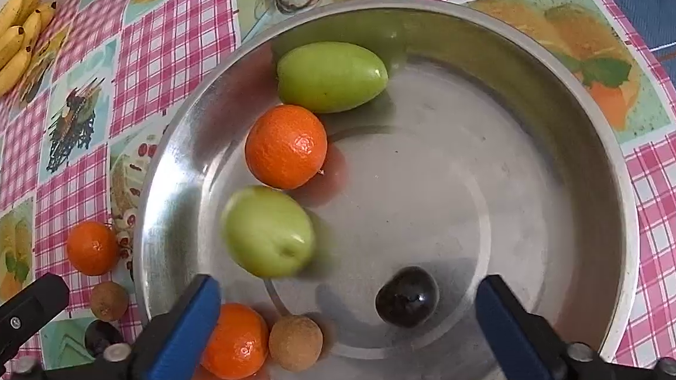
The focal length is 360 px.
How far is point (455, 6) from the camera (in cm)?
15.8
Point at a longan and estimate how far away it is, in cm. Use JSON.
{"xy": [295, 343], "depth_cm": 14.4}
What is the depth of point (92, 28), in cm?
30.4
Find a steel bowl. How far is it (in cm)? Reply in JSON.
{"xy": [610, 155], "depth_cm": 11.9}
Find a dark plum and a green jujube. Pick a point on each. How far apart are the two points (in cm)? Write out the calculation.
Dark plum: at (407, 296), depth ≈ 13.6 cm
Green jujube: at (330, 77), depth ≈ 16.4 cm
Gap across the image ≈ 10.0 cm
Depth gap = 16.4 − 13.6 = 2.8 cm
Distance = √(gap across the image² + depth gap²) = √(10.0² + 2.8²) = 10.4 cm
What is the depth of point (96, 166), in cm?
23.4
